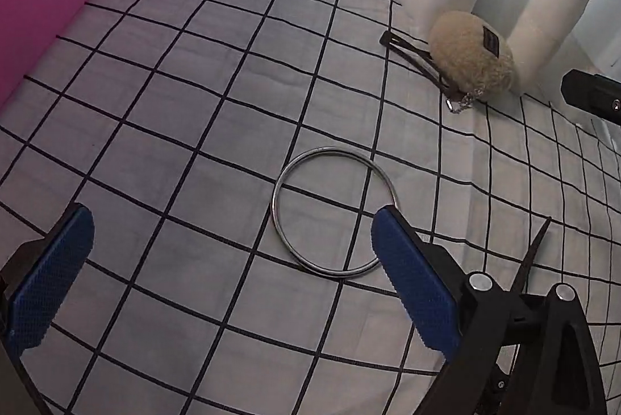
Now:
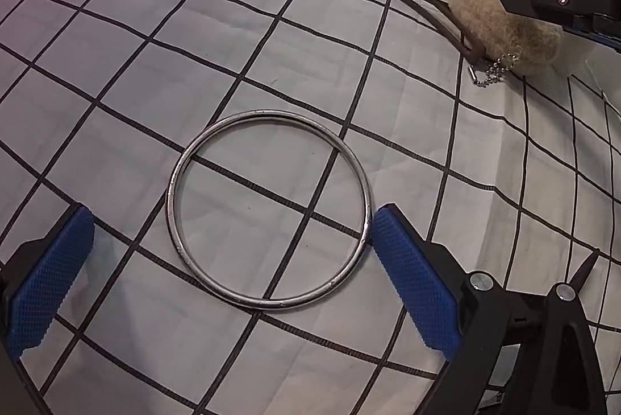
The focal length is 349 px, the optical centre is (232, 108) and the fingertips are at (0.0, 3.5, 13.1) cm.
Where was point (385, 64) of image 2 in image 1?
[391, 105]
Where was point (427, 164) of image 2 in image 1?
[426, 171]
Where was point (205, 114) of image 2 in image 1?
[282, 153]
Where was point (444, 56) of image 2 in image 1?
[429, 93]
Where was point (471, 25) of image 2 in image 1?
[448, 70]
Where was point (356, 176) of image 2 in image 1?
[386, 185]
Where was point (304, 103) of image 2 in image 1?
[345, 139]
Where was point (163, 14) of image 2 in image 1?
[229, 76]
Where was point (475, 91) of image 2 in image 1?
[451, 117]
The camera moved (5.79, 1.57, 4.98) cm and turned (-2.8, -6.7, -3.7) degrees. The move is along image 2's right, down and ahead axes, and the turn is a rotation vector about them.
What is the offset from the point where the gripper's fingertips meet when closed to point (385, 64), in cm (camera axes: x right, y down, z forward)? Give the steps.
In image 1: (391, 105)
Lens distortion: too large to triangulate
Depth: about 14.7 cm
Right of the camera: about 6.9 cm
Down from the camera: about -2.0 cm
Offset = (right, down, depth) - fingertips = (6.9, -2.0, 14.7) - (0.0, 3.5, 13.1) = (6.9, -5.5, 1.6) cm
Between the fingers? no
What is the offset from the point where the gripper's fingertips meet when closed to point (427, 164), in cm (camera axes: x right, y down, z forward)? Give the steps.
In image 1: (426, 171)
Lens distortion: too large to triangulate
Depth: about 12.3 cm
Right of the camera: about 7.8 cm
Down from the camera: about 2.2 cm
Offset = (right, down, depth) - fingertips = (7.8, 2.2, 12.3) - (0.0, 3.5, 13.1) = (7.8, -1.3, -0.8) cm
Between the fingers? no
